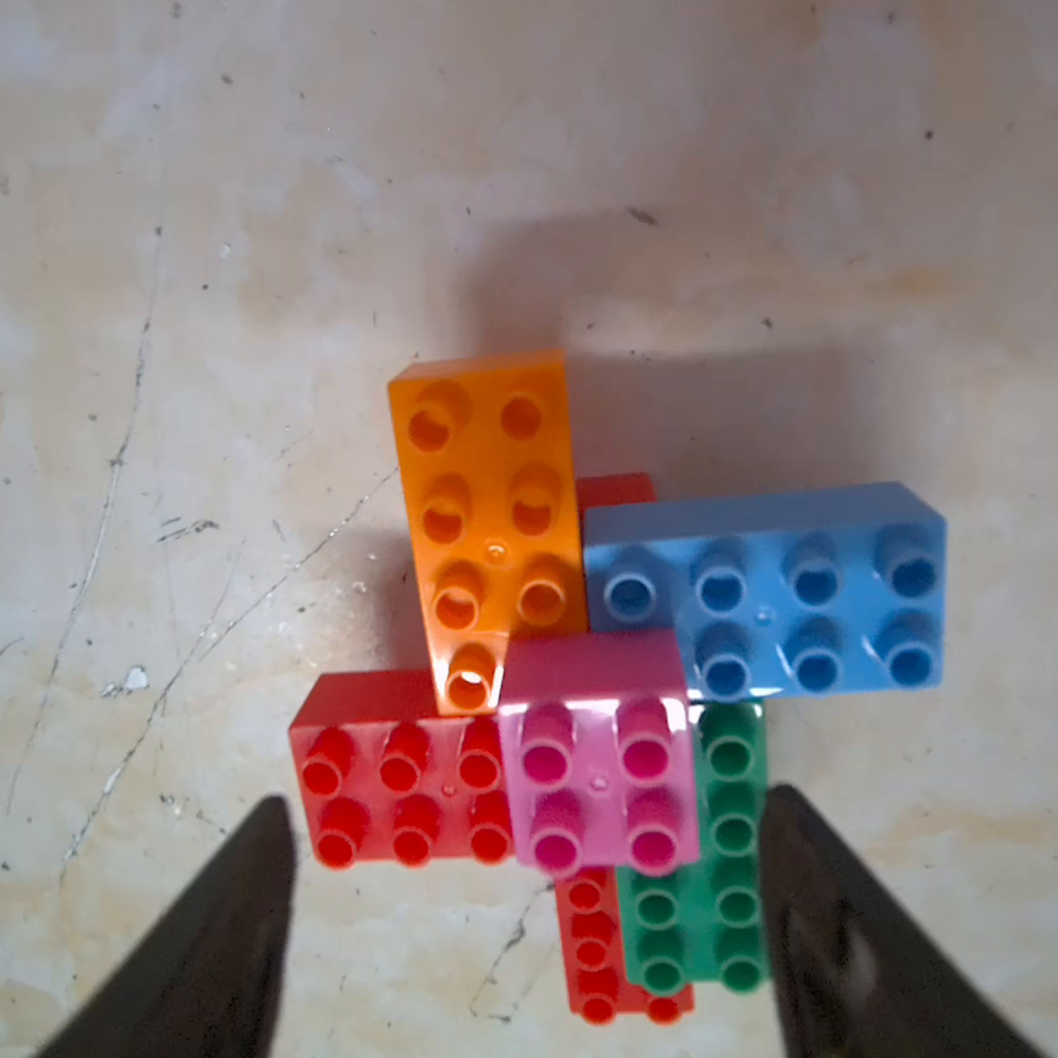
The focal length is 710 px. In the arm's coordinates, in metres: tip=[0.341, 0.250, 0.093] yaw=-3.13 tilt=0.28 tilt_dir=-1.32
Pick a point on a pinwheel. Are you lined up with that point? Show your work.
Pinwheel: at (597, 763)
Going straight down, the gripper lands at: (527, 751)
Gap right in the image ≈ 0.011 m
Gap up in the image ≈ -0.003 m
Image right, in the arm's axes = (cos(yaw), sin(yaw)) = (cos(-3.13), sin(-3.13)) = (-1.000, -0.012)
Image up, in the arm's axes = (-sin(yaw), cos(yaw)) = (0.012, -1.000)
Move = gap right · image right + gap up · image up = 0.011 · (-1.000, -0.012) + (-0.003) · (0.012, -1.000) = (-0.011, 0.003) m
Goal = tip + move = (0.341, 0.250) + (-0.011, 0.003) = (0.330, 0.253) m
Length of the move = √((-0.011)² + 0.003²) = 0.011 m
Lined up (within 0.02 m)? 0.011 < 0.02, so yes
